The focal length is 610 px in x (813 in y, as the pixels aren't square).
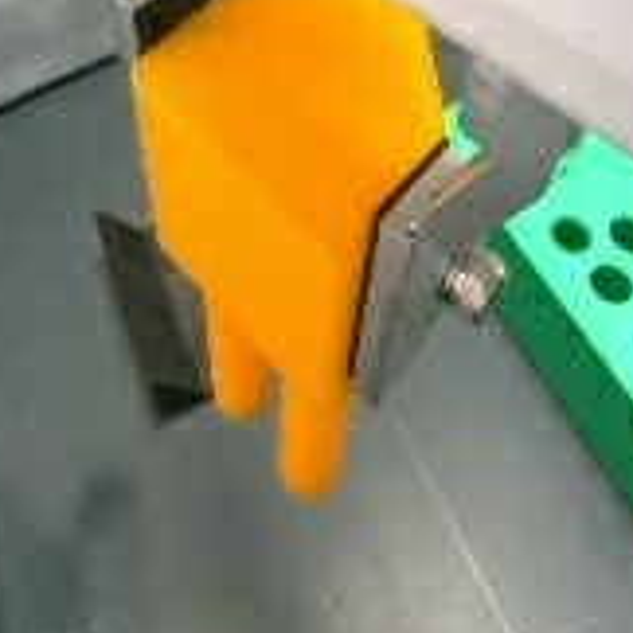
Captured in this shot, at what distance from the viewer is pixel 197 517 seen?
13.57 inches

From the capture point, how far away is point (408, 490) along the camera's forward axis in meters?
0.353

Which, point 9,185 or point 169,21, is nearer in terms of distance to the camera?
point 169,21

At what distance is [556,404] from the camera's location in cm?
37.9

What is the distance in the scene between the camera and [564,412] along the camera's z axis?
0.376m

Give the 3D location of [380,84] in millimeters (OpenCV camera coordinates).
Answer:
(14, -38, 140)

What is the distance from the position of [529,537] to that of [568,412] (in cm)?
6.5

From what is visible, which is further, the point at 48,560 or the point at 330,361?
the point at 48,560

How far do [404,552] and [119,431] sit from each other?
0.180m

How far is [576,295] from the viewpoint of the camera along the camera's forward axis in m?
0.353

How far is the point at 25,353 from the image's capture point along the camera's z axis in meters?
0.398

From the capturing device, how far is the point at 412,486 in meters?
0.355

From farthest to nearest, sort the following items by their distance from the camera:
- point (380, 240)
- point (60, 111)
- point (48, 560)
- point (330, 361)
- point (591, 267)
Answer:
point (60, 111) → point (591, 267) → point (48, 560) → point (330, 361) → point (380, 240)

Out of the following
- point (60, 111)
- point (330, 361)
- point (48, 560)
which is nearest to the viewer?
point (330, 361)

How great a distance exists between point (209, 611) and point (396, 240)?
255mm

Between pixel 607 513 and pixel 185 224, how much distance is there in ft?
0.950

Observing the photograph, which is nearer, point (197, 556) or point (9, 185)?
point (197, 556)

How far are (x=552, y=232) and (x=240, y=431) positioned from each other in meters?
0.208

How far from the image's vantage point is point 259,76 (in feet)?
0.459

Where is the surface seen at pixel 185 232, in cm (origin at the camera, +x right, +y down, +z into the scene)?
(-3.4, -1.6, 15.5)

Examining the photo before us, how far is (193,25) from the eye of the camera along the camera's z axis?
0.148 meters

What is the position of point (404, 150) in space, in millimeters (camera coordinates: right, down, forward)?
(18, -25, 130)

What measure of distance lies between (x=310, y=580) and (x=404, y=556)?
52 millimetres
